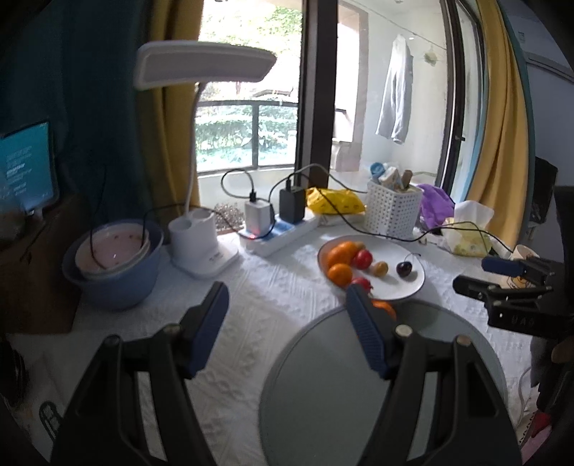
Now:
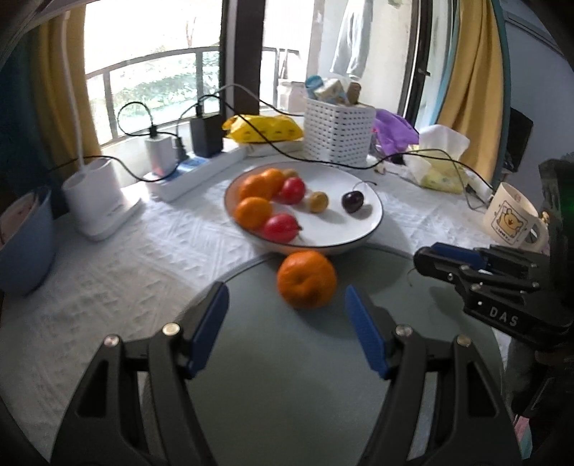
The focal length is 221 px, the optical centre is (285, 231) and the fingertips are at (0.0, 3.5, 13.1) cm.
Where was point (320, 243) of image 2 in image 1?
[383, 298]
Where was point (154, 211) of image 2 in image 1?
[252, 263]
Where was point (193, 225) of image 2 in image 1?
[289, 279]
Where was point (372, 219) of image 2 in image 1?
[417, 282]
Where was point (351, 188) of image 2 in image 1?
[403, 259]
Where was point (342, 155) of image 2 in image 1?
[396, 230]
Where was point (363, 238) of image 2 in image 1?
[411, 295]
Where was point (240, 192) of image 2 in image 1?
[328, 258]
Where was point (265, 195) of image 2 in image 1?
[346, 262]
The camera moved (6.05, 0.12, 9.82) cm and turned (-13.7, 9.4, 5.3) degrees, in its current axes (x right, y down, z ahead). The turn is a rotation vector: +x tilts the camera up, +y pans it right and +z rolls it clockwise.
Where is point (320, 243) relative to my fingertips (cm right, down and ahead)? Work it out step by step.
Match in image 1: (383, 298)
Lens distortion: too large to triangulate
Depth by eye ≈ 21.3 cm
Right of the camera = (x - centre x) × depth / focal length = (320 - 285) × 21.3 / 221 = 3.4 cm
Down from the camera = (y - centre y) × depth / focal length = (243 - 231) × 21.3 / 221 = 1.2 cm
From the fingertips = (right, down, depth) - fingertips = (3.4, 1.2, 21.3) - (0.0, 3.5, 13.1) = (3.4, -2.3, 8.2) cm
Between the fingers? no
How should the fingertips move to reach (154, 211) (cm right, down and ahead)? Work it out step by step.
Match in image 1: (252, 263)
Lens distortion: too large to triangulate
Depth by eye ≈ 25.4 cm
Right of the camera ≈ -17.3 cm
Down from the camera ≈ -2.6 cm
From the fingertips = (right, down, depth) - fingertips = (-17.3, -2.6, 25.4) - (0.0, 3.5, 13.1) = (-17.3, -6.1, 12.3) cm
Between the fingers? no
